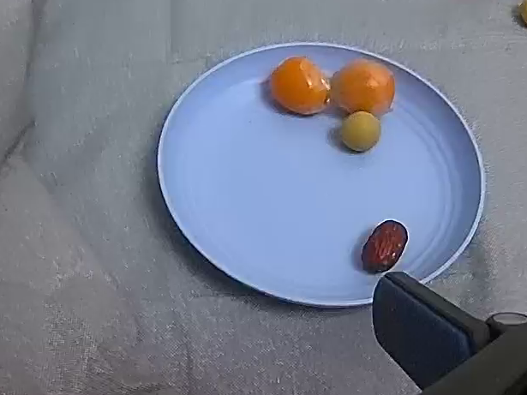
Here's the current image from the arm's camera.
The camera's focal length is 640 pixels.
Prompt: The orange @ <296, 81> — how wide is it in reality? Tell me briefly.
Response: The orange @ <296, 81>: about 4.1cm.

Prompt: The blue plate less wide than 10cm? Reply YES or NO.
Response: NO

